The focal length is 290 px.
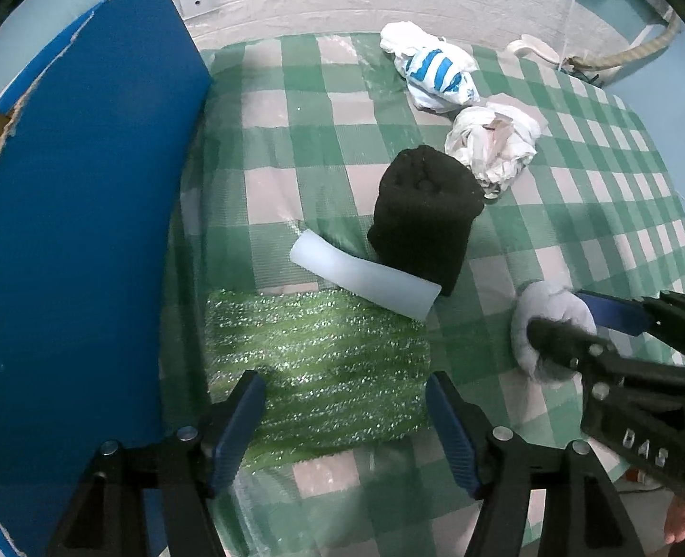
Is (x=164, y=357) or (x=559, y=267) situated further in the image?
(x=559, y=267)

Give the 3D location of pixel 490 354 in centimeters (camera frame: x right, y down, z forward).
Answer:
(8.5, 4.2, 14.7)

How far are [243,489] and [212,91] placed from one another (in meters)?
0.246

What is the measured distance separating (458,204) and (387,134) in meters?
0.095

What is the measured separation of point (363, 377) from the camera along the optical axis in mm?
119

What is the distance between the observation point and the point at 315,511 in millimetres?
110

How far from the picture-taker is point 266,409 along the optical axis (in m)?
0.108

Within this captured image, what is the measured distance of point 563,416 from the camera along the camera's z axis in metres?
0.131

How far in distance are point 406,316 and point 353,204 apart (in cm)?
7.0

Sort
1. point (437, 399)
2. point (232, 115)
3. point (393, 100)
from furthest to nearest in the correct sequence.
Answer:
1. point (393, 100)
2. point (232, 115)
3. point (437, 399)

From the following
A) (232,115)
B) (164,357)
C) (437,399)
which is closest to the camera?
(437,399)

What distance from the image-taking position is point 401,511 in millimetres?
113

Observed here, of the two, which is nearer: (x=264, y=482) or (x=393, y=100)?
(x=264, y=482)

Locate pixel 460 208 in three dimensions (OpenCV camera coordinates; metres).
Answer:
(0.048, -0.029, 0.111)

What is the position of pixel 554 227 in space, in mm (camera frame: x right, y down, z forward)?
(161, -42, 178)

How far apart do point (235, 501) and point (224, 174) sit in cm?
17.5

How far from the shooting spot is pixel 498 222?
172 mm

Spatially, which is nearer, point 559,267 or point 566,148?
point 559,267

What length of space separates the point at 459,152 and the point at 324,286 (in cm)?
10.9

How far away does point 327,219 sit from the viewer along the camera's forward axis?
15.4 centimetres

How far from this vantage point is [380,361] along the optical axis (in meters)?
0.123

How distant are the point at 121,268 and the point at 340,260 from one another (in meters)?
0.101

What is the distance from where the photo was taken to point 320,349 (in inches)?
4.75
